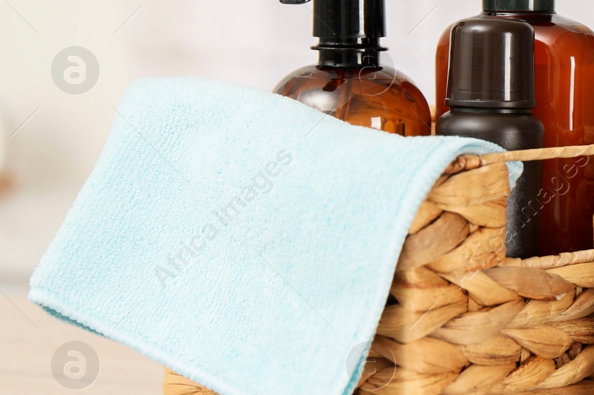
> What's the length of the vector from the light blue towel at pixel column 243, row 240 to the amber bottle with dark green cap at pixel column 554, row 79?
1: 171 mm 2: 101 mm
1: 171 mm
